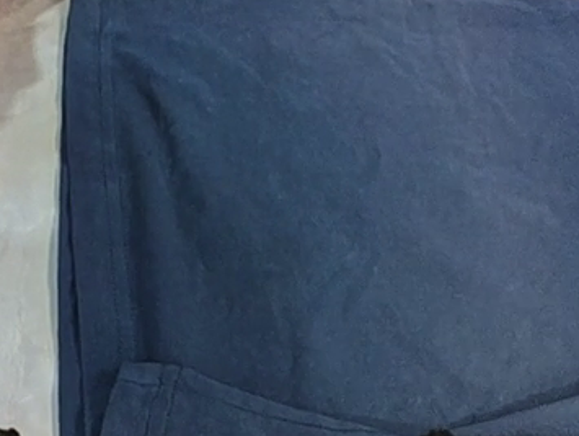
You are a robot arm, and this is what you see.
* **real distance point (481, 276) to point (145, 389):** 16.0cm
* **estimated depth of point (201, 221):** 23.9cm
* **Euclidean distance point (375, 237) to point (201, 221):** 7.9cm
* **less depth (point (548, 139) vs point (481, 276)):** point (481, 276)
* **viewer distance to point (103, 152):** 24.2cm
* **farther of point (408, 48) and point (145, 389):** point (408, 48)
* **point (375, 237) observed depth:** 25.3cm
